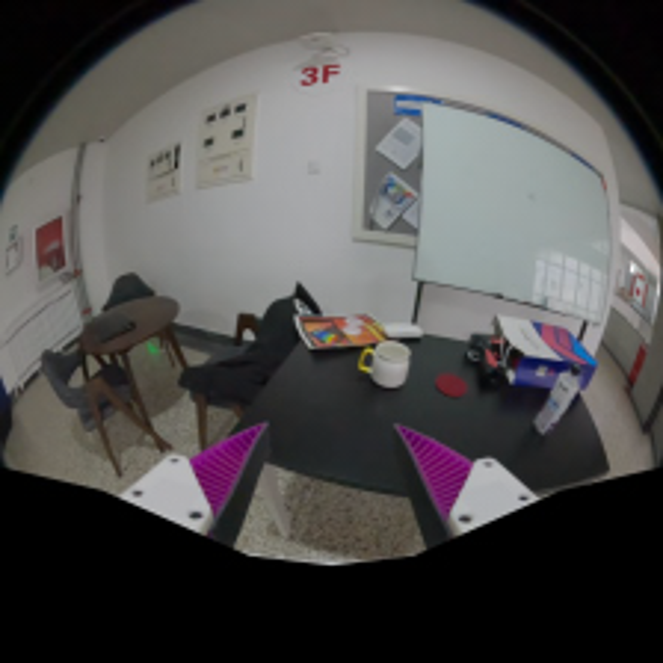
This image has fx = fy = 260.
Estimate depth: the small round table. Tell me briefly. Close to 95.9 centimetres.
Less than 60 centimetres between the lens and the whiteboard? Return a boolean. False
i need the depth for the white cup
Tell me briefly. 58.1 centimetres or so.
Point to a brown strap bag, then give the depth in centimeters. This image doesn't seem to have a brown strap bag in it.
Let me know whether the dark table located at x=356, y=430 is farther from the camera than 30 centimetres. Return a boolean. True
